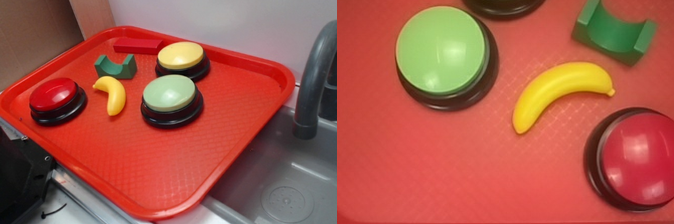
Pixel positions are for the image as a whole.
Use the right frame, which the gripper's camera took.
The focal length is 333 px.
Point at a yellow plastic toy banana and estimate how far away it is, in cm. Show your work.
Position in the image: (557, 92)
Endpoints: (513, 110), (607, 71)
Size in the image = sqrt((607 - 513)^2 + (110 - 71)^2) = 102 px
Real size: about 8.4 cm
Distance = focal length * real size / size in the image = 333 * 8.4 / 102 = 27.4 cm
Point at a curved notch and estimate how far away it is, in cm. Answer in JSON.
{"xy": [615, 27], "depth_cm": 28.1}
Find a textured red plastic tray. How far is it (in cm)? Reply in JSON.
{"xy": [356, 186], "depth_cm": 28.0}
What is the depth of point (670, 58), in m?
0.294
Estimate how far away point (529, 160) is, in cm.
28.7
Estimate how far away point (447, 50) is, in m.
0.255
